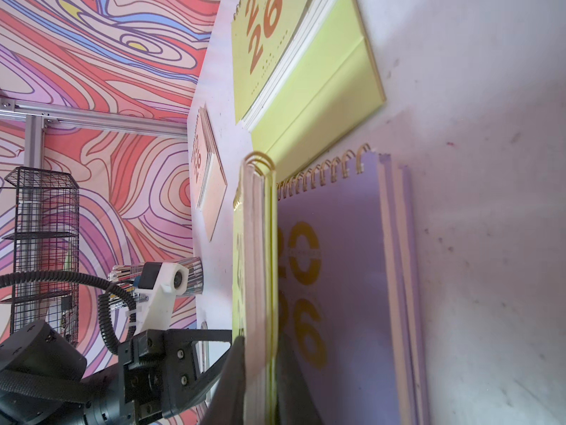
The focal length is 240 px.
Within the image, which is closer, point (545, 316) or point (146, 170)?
point (545, 316)

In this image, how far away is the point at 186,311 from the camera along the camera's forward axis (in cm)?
66.3

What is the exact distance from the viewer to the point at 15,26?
0.390 meters

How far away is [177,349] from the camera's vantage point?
230mm

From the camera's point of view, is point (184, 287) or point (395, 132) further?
point (184, 287)

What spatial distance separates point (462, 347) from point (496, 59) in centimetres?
10.5

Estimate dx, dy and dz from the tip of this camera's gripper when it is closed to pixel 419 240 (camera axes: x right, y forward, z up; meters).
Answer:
(0.072, 0.025, 0.038)

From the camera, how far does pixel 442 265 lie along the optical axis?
11.1 cm

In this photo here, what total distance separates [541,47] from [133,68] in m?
0.655

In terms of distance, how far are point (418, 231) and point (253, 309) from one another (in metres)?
0.086

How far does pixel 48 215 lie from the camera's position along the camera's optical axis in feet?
1.776

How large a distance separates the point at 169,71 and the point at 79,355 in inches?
21.36

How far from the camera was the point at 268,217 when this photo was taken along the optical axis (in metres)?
0.090

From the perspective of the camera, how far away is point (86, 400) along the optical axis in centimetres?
21.1

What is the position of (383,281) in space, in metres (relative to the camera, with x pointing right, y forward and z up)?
(0.042, 0.103, -0.027)

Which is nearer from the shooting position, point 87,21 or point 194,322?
point 87,21

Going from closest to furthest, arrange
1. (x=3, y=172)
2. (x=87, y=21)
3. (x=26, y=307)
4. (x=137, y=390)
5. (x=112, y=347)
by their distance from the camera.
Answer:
(x=137, y=390), (x=112, y=347), (x=87, y=21), (x=26, y=307), (x=3, y=172)

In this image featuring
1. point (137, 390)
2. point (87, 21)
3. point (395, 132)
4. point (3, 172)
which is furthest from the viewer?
point (3, 172)

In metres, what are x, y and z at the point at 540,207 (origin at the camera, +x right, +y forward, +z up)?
(0.084, 0.085, 0.002)

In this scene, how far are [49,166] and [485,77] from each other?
0.843 meters

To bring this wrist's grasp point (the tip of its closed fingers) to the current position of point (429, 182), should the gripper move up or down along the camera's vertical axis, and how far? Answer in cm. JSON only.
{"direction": "up", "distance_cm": 6.4}

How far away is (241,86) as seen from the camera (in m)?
0.262

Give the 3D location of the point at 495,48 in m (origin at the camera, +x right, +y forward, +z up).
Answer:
(0.078, 0.094, 0.056)

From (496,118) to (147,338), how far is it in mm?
277

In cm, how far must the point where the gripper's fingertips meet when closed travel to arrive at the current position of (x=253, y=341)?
1.6

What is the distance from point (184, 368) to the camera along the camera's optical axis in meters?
0.224

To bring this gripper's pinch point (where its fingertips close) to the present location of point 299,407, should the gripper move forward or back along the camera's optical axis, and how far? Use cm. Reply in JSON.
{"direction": "back", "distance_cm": 3.4}
